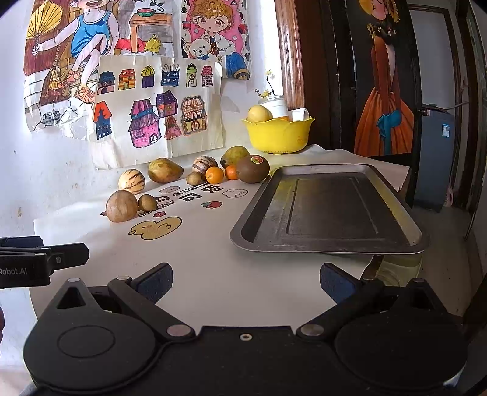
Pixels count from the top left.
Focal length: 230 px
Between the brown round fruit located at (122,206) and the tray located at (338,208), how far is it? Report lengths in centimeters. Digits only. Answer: 29.3
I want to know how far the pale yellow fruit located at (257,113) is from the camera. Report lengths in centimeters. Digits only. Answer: 54.4
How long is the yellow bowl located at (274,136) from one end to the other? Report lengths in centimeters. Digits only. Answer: 16.5
